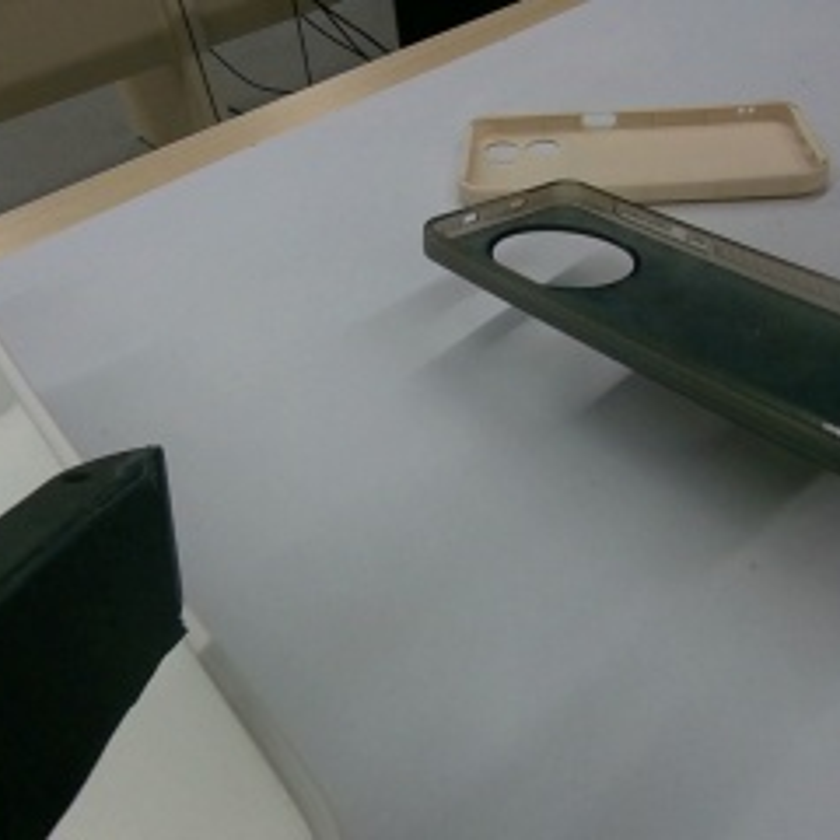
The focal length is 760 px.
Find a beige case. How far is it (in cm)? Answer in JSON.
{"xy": [719, 152], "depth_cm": 37.7}
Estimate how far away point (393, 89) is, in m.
0.48
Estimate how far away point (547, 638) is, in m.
0.20
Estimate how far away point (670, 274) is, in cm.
26.0
